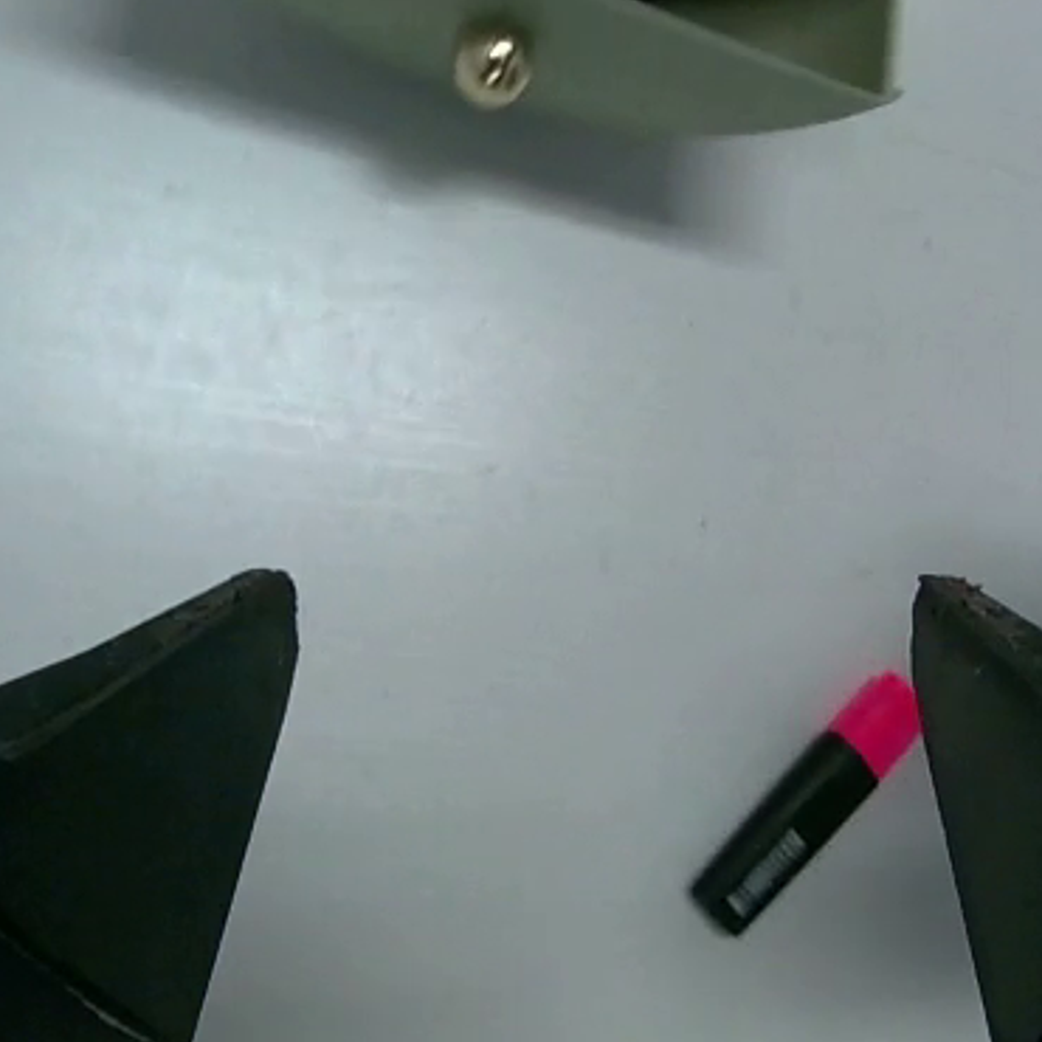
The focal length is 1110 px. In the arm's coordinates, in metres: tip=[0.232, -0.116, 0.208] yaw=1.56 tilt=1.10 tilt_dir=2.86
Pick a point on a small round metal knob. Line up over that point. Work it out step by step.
Small round metal knob: at (494, 68)
Spot straight below the gripper: (308, 619)
Error right in the picture ≈ 0.028 m
Error up in the picture ≈ 0.146 m
Picture right, in the arm's axes = (cos(yaw), sin(yaw)) = (cos(1.56), sin(1.56)) = (0.011, 1.000)
Picture up, in the arm's axes = (-sin(yaw), cos(yaw)) = (-1.000, 0.011)
Move = error right × picture right + error up × picture up = 0.028 × (0.011, 1.000) + 0.146 × (-1.000, 0.011) = (-0.146, 0.030) m
New position = tip + move = (0.232, -0.116) + (-0.146, 0.030) = (0.086, -0.086) m
Length of the move = √((-0.146)² + 0.030²) = 0.149 m
Lined up already (within 0.02 m)? 0.149 ≥ 0.02, so no
